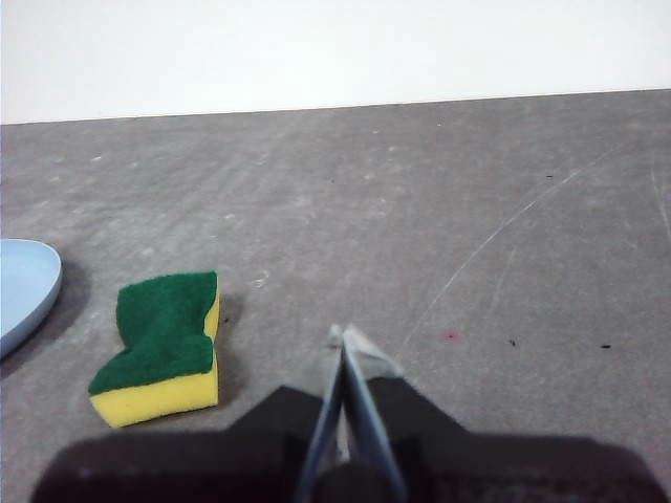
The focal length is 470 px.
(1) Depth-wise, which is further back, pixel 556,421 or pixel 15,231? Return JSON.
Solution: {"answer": "pixel 15,231"}
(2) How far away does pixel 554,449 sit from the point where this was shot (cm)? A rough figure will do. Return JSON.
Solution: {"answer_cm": 6}
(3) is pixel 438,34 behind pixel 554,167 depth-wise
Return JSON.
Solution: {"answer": true}
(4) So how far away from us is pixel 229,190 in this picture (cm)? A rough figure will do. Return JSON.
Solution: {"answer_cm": 54}
